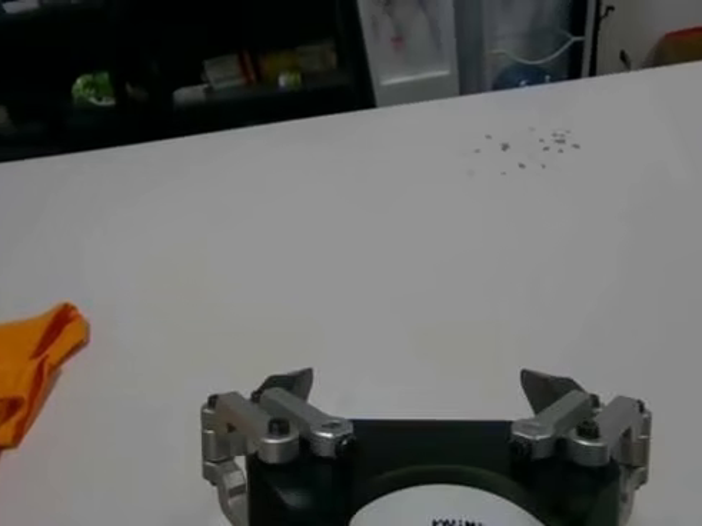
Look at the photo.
How far does the camera sit from the surface at (356, 162)?
(A) 20.4 inches (B) 11.3 inches
A
I'm wondering how far the surface at (489, 363) is from the surface at (356, 162).
(A) 11.9 inches (B) 5.8 inches
A
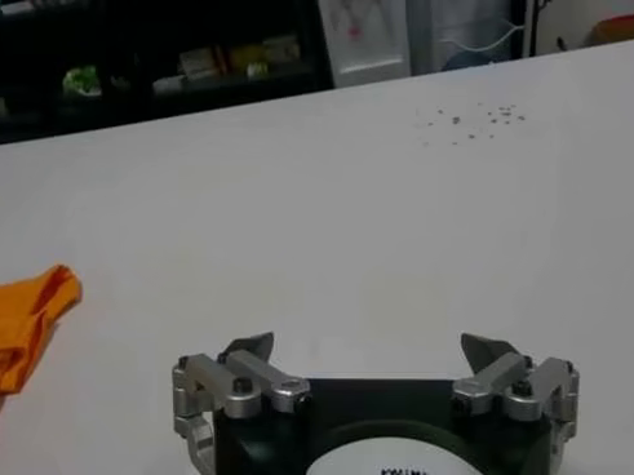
How far does the camera sit from the surface at (51, 350)?
(A) 9.0 inches (B) 13.6 inches
B
I'm wondering how far the surface at (608, 408) is from the surface at (43, 198).
(A) 97.2 inches (B) 48.8 inches (C) 24.5 inches (D) 193.7 inches
C
